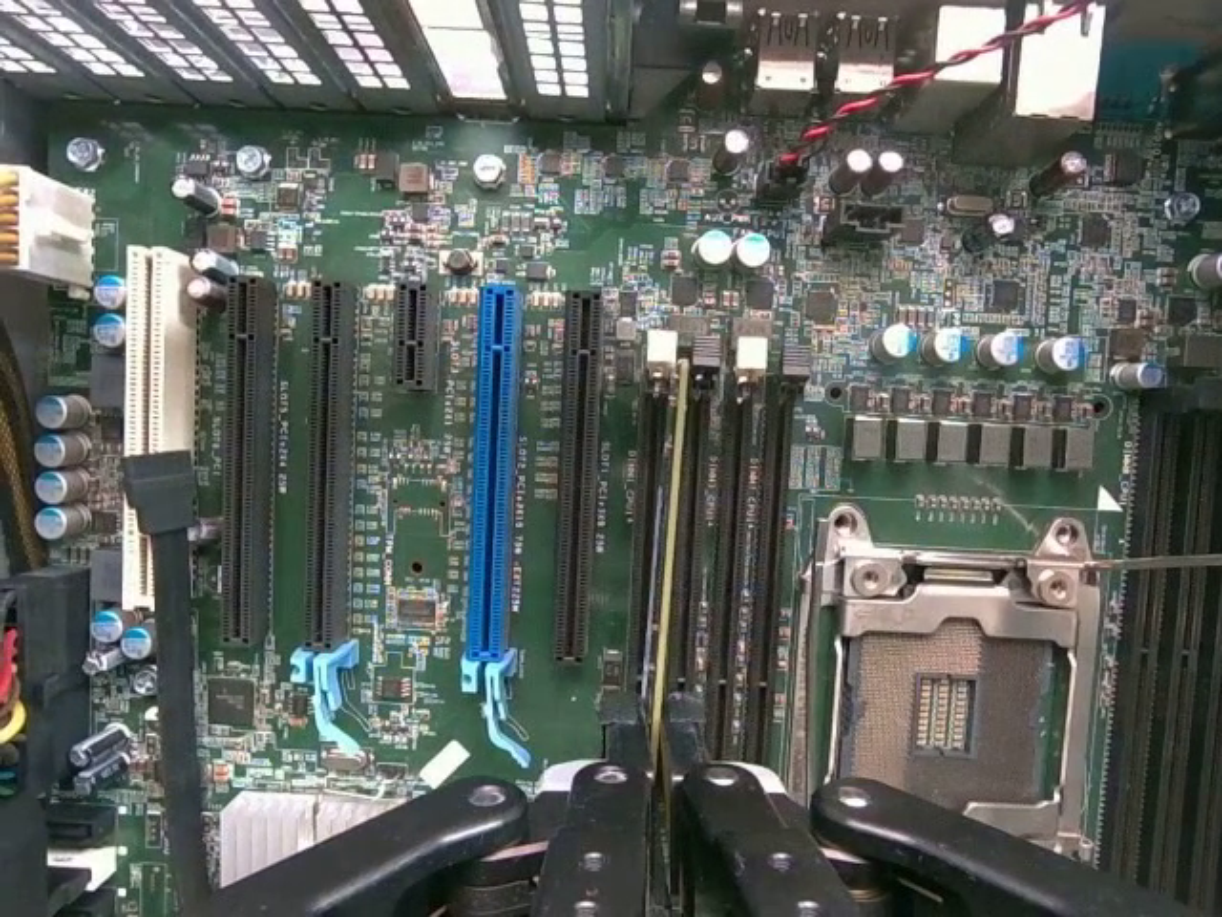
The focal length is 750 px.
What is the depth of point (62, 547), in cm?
19.0
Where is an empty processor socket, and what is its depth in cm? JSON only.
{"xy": [949, 688], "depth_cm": 18.9}
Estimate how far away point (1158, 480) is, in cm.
18.4
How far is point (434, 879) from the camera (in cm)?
8.7
